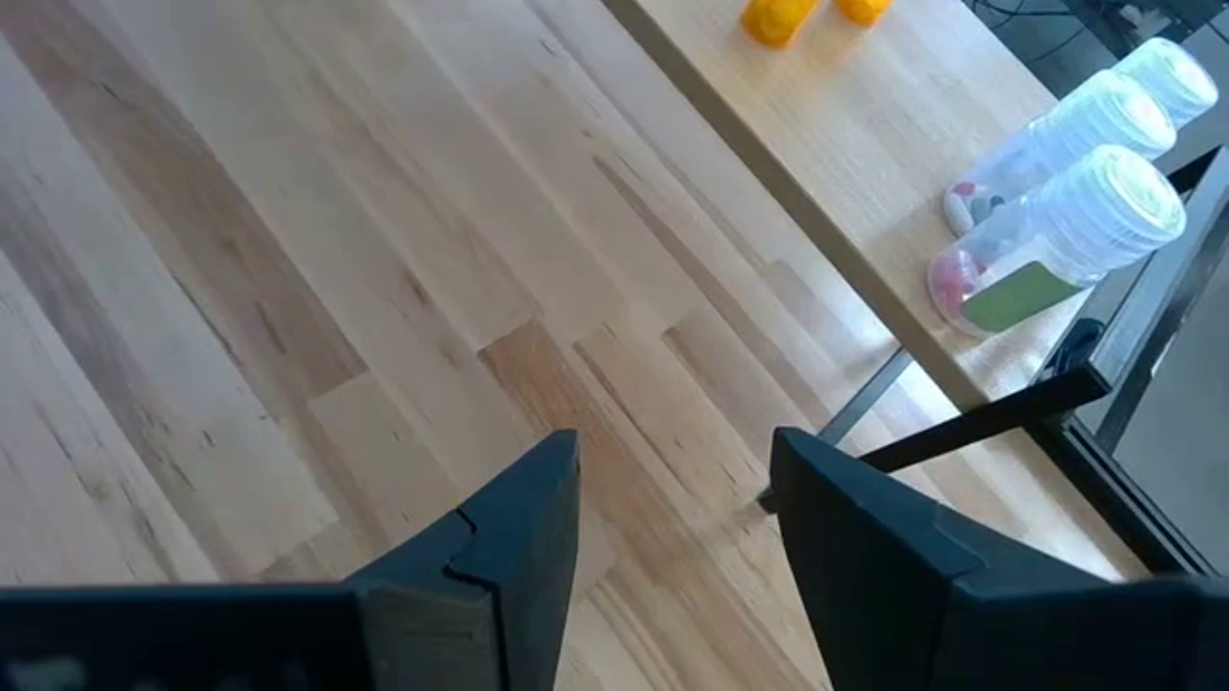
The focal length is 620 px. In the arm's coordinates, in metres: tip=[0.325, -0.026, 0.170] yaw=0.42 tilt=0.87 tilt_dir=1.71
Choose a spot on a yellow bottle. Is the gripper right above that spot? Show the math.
Yellow bottle: at (774, 27)
Spot straight below the gripper: (517, 573)
Gap right in the picture ≈ 0.057 m
Gap up in the picture ≈ 0.180 m
Picture right, in the arm's axes = (cos(yaw), sin(yaw)) = (cos(0.42), sin(0.42)) = (0.913, 0.408)
Picture up, in the arm's axes = (-sin(yaw), cos(yaw)) = (-0.408, 0.913)
Move = gap right · picture right + gap up · picture up = 0.057 · (0.913, 0.408) + 0.180 · (-0.408, 0.913) = (-0.021, 0.188) m
New position = tip + move = (0.325, -0.026) + (-0.021, 0.188) = (0.304, 0.162) m
Distance to move = √((-0.021)² + 0.188²) = 0.189 m
Lined up (within 0.02 m)? 0.189 ≥ 0.02, so no
